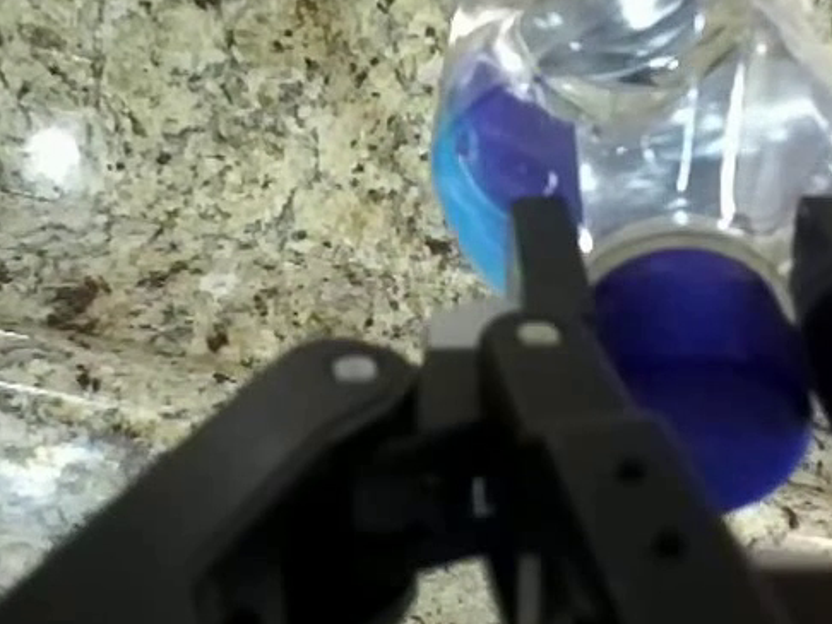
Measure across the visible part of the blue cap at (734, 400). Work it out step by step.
Actual span ≈ 3.3 cm
Endpoints: (650, 251), (780, 482)
Span in pixels = √((780 - 650)² + (482 - 251)²) = 265 px
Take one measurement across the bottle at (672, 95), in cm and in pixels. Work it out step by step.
Actual span ≈ 6.6 cm
Endpoints: (442, 206), (819, 26)
Span in pixels = √((819 - 442)² + (206 - 26)²) = 418 px
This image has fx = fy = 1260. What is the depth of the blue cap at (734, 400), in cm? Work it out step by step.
Distance = focal length × actual span / span in pixels = 1260 × 3.3 / 265 = 15.7 cm
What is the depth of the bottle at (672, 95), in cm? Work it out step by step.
Distance = focal length × actual span / span in pixels = 1260 × 6.6 / 418 = 19.9 cm
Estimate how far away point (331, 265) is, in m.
0.512
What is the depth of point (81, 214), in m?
0.505
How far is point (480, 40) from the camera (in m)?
0.208
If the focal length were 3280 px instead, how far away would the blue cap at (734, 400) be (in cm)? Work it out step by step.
Distance = focal length × actual span / span in pixels = 3280 × 3.3 / 265 = 40.8 cm
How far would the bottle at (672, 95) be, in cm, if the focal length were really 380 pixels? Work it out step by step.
Distance = focal length × actual span / span in pixels = 380 × 6.6 / 418 = 6.0 cm
